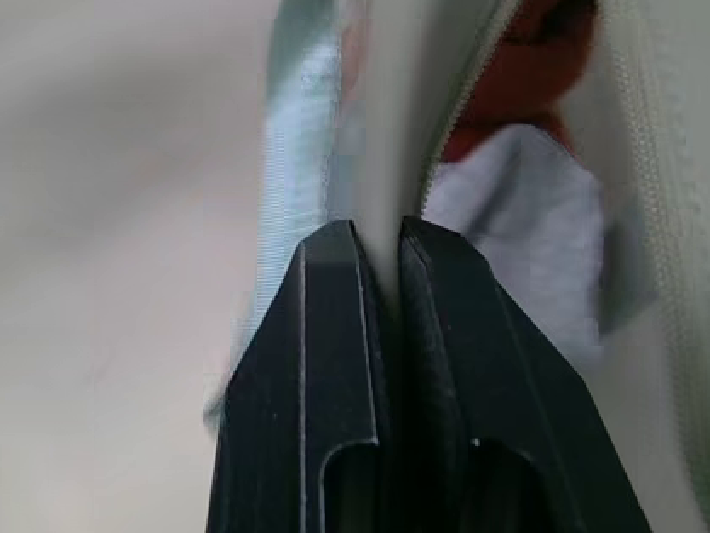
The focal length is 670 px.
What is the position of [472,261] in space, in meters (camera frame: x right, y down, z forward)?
(0.013, -0.001, 0.077)

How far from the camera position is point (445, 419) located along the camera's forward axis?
65 millimetres

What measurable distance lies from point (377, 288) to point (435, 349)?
0.014 metres

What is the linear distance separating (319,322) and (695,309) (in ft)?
0.169

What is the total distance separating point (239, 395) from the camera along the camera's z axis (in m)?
0.063

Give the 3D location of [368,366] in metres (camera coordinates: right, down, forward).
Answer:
(0.001, 0.009, 0.065)

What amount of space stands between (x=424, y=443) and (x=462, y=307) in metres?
0.014

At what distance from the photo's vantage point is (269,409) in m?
0.062

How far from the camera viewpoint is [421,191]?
0.089 metres

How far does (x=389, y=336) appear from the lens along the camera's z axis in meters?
0.077

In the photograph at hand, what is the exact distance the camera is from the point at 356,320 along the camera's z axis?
0.069m

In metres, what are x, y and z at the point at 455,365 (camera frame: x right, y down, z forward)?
(0.009, 0.009, 0.066)

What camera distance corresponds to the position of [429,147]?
0.090 metres

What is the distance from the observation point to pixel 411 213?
0.284 feet

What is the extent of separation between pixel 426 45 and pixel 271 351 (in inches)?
1.85

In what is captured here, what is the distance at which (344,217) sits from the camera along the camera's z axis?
3.44 inches
